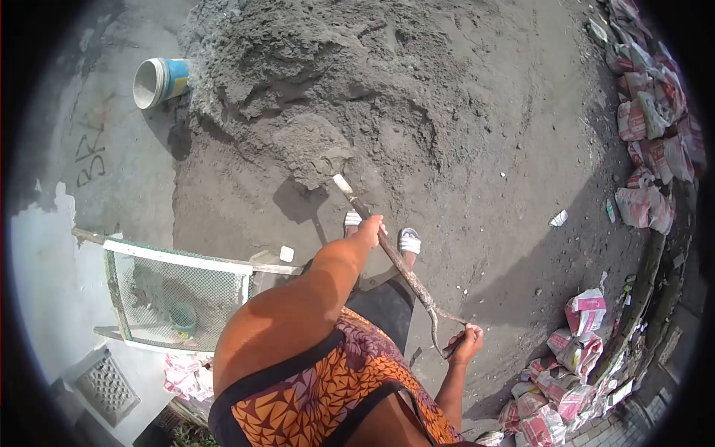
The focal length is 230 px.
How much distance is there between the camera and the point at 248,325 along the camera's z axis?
0.503ft

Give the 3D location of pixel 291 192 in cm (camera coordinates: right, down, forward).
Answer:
(-44.8, -21.3, 133.8)

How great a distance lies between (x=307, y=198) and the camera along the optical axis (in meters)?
1.302

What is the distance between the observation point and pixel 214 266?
1.053 meters

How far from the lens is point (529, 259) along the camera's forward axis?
4.023 ft

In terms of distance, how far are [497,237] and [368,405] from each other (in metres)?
1.354

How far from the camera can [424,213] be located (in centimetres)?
124.9

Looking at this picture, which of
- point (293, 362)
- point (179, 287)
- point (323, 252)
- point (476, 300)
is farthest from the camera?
point (476, 300)

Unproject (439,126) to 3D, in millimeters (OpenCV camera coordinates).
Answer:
(398, -540, 1087)

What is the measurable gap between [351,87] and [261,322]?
1112mm

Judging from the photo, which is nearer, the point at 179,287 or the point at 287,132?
the point at 287,132

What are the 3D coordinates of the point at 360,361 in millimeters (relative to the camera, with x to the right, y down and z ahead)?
(-5, 139, 210)

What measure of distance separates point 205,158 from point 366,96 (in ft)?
4.222

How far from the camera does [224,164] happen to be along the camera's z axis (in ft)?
4.368

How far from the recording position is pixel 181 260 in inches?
37.62

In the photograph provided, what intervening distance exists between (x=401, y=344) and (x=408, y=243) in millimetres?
709

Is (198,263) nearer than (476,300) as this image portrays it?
Yes

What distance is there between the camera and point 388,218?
1276mm

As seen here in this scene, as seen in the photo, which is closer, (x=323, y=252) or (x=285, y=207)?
(x=323, y=252)

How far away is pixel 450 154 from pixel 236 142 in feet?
4.120

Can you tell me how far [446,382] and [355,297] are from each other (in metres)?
0.366

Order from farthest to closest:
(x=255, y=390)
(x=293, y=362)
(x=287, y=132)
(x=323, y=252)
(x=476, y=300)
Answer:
(x=476, y=300) → (x=287, y=132) → (x=323, y=252) → (x=293, y=362) → (x=255, y=390)

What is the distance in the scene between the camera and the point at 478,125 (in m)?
1.132
